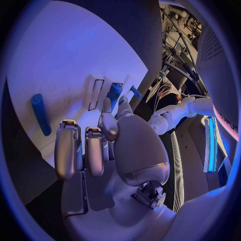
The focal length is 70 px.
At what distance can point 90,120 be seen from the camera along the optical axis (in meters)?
0.168

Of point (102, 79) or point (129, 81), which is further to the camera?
point (129, 81)

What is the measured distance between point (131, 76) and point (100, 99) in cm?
12.2

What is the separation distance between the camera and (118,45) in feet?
0.282

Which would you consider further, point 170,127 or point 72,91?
point 170,127

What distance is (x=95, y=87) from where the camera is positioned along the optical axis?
99 millimetres

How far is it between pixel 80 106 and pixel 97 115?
0.240 feet

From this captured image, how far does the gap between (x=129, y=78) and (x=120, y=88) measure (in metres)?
0.081

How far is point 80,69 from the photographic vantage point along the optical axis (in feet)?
0.236

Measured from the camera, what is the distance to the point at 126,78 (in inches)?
6.83

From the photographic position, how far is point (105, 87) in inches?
4.49

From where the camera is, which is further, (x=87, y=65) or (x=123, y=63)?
(x=123, y=63)

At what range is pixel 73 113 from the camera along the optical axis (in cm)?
10.6

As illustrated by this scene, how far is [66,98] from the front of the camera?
0.079 meters

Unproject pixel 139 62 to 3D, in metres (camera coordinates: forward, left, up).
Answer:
(0.171, -0.063, 0.138)

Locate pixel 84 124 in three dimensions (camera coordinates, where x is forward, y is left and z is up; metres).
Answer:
(0.158, 0.086, -0.009)
